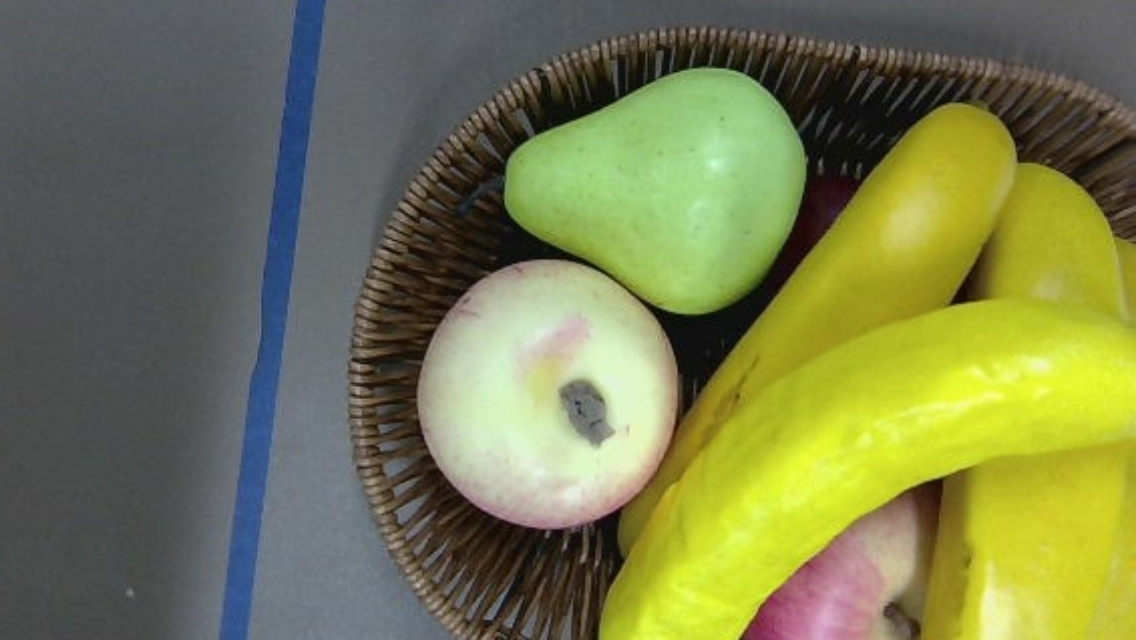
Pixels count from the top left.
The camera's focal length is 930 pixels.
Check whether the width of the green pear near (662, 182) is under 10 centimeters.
yep

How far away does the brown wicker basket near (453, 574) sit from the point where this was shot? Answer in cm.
Looking through the camera, the brown wicker basket near (453, 574) is about 31.1 centimeters away.

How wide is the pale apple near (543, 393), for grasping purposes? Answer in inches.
In reality, the pale apple near (543, 393) is 3.0 inches wide.

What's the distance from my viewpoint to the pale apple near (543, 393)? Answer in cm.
In this image, the depth of the pale apple near (543, 393) is roughly 26.5 centimeters.

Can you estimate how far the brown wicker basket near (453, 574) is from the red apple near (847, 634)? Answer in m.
The Euclidean distance from the red apple near (847, 634) to the brown wicker basket near (453, 574) measures 0.124 meters.

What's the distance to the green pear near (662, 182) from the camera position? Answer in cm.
Looking through the camera, the green pear near (662, 182) is about 27.0 centimeters away.

